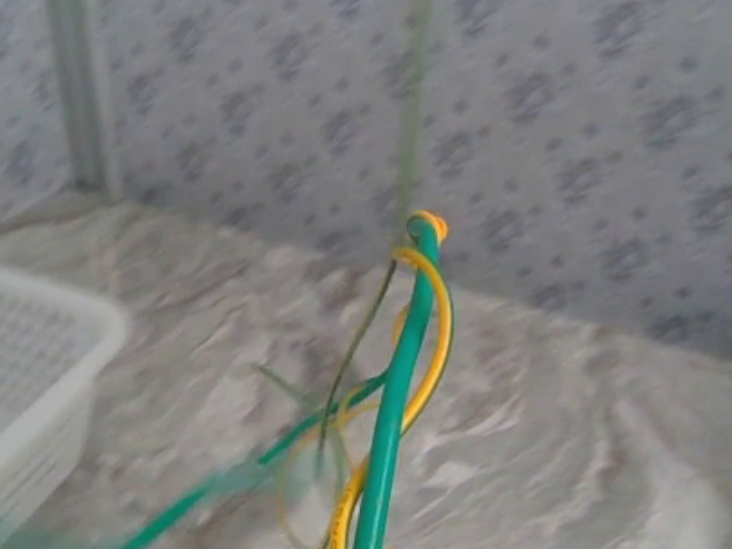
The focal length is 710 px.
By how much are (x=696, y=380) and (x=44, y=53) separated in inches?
27.52

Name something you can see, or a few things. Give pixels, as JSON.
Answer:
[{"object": "green-and-yellow strand", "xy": [389, 398]}]

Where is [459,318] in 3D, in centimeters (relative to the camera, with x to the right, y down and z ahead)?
(8.0, 3.9, 61.5)

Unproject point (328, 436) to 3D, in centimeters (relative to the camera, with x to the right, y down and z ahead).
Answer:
(-2.6, 11.0, 47.6)

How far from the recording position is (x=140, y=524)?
0.40 metres

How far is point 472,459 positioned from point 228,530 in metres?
0.17

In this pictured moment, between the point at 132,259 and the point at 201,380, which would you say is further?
the point at 132,259

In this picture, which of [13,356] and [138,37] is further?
[138,37]

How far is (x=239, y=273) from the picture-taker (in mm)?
650

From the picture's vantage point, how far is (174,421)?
0.48m

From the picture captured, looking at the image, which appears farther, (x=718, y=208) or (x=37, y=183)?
(x=37, y=183)

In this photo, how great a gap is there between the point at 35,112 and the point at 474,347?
1.715 ft

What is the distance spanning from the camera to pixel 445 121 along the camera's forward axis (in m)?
0.67

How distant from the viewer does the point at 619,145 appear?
0.62m

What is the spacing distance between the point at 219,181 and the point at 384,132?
205 millimetres

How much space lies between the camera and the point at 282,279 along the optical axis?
649mm

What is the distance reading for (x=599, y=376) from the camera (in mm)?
561

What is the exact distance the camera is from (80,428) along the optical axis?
40.3cm
